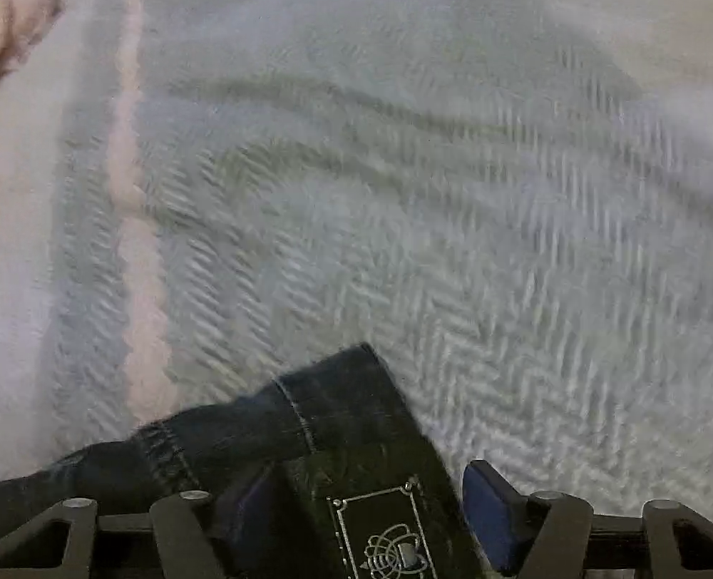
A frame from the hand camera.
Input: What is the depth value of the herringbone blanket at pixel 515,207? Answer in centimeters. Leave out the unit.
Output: 22.0
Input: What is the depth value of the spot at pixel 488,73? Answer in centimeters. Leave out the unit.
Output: 28.0
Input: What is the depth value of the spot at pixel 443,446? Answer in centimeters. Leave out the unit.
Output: 16.5
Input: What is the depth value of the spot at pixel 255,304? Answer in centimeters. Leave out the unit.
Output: 21.1
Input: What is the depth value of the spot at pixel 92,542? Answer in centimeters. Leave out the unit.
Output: 7.1
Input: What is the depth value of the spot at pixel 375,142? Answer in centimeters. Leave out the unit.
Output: 25.6
